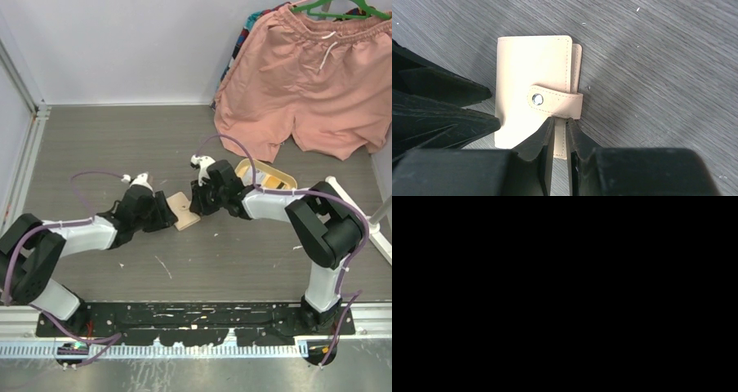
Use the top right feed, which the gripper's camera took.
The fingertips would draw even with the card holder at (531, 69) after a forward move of 4.0 cm.
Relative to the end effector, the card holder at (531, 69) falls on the left.
